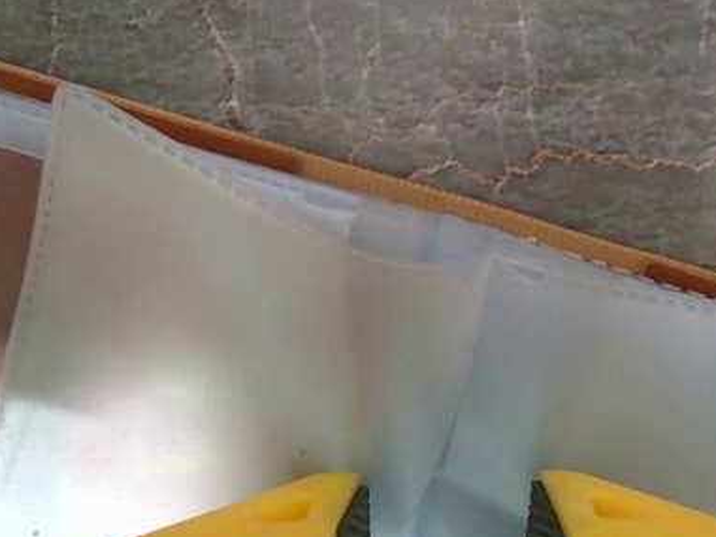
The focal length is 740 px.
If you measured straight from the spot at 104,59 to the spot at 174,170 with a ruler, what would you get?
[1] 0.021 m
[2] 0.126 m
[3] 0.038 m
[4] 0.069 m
[1]
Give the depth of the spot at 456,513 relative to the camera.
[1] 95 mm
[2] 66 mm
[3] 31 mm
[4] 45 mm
[1]
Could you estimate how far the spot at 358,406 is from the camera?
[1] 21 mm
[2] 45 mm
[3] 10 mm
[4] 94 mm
[4]
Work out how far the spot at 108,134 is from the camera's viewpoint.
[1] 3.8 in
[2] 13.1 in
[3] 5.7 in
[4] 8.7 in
[1]
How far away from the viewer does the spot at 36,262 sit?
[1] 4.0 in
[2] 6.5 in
[1]
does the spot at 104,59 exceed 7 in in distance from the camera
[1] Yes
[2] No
[2]
